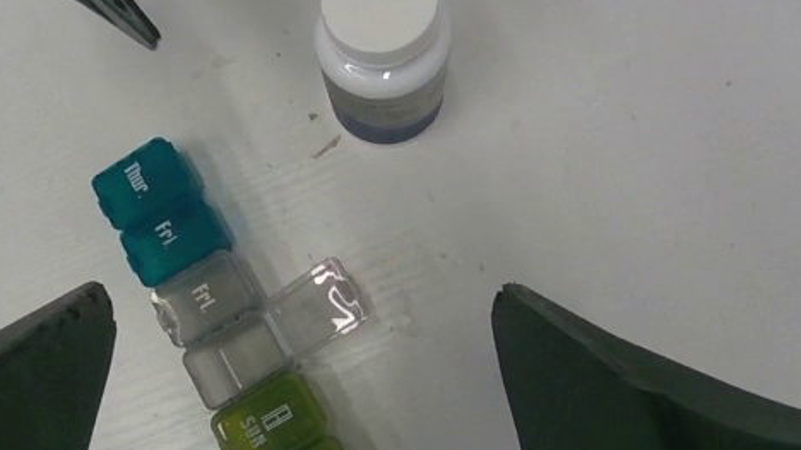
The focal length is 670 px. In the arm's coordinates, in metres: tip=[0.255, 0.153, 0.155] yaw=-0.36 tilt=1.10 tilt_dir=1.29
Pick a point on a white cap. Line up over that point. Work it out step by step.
White cap: at (379, 2)
Going straight down, the gripper lands at: (349, 325)
Gap right in the picture ≈ 0.016 m
Gap up in the picture ≈ 0.102 m
Picture right, in the arm's axes = (cos(yaw), sin(yaw)) = (cos(-0.36), sin(-0.36)) = (0.936, -0.352)
Picture up, in the arm's axes = (-sin(yaw), cos(yaw)) = (0.352, 0.936)
Move = gap right * picture right + gap up * picture up = 0.016 * (0.936, -0.352) + 0.102 * (0.352, 0.936) = (0.051, 0.090) m
Target = tip + move = (0.255, 0.153) + (0.051, 0.090) = (0.306, 0.243) m
Length of the move = sqrt(0.051^2 + 0.090^2) = 0.103 m
Lined up before the move (within 0.02 m)? 0.103 >= 0.02, so no
